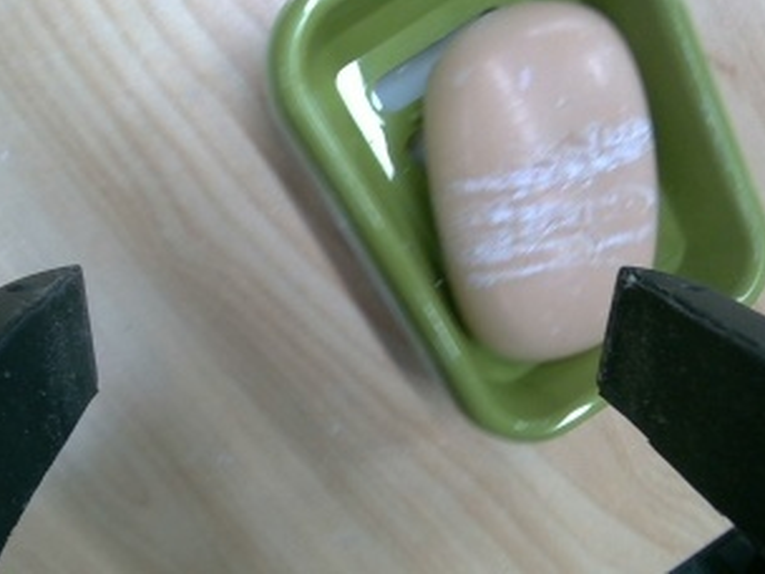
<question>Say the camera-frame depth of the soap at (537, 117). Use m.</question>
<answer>approximately 0.127 m</answer>
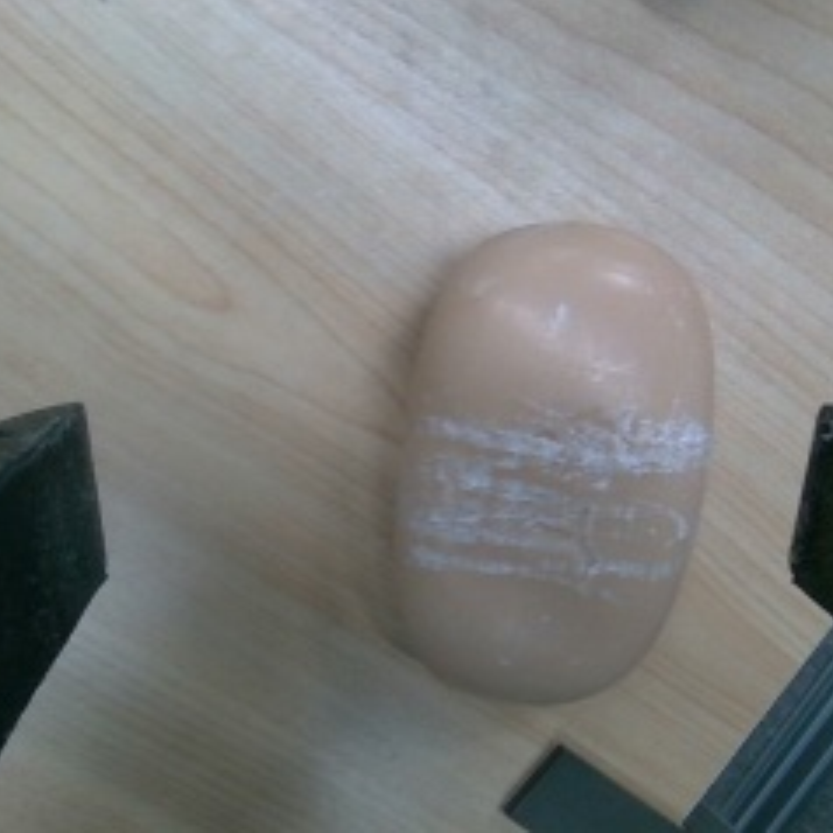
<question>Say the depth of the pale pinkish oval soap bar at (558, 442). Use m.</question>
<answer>approximately 0.134 m</answer>
